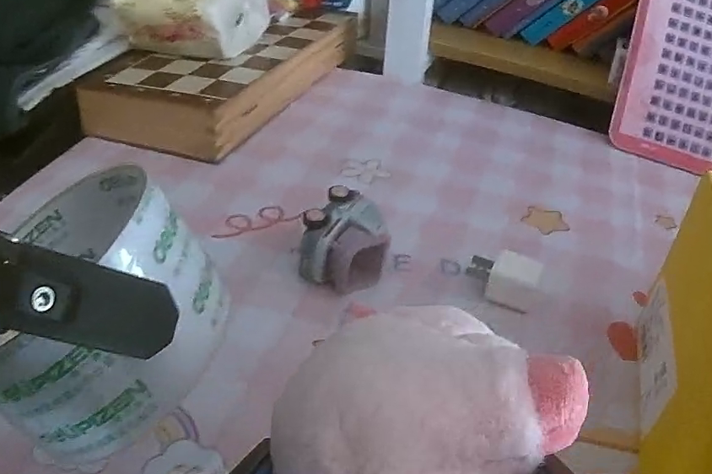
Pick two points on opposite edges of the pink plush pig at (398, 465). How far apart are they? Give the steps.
True size ≈ 5.1 cm
Endpoints: (271, 462), (538, 469)
Size in the image = sqrt((538 - 271)^2 + (469 - 462)^2) = 267 px
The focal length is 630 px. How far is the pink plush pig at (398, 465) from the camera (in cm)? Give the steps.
Depth = focal length * true size / size in the image = 630 * 5.1 / 267 = 12.0 cm
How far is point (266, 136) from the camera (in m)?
0.510
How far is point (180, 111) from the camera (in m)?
0.452
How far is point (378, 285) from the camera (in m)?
0.385
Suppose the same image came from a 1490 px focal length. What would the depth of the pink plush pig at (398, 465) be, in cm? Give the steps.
Depth = focal length * true size / size in the image = 1490 * 5.1 / 267 = 28.5 cm
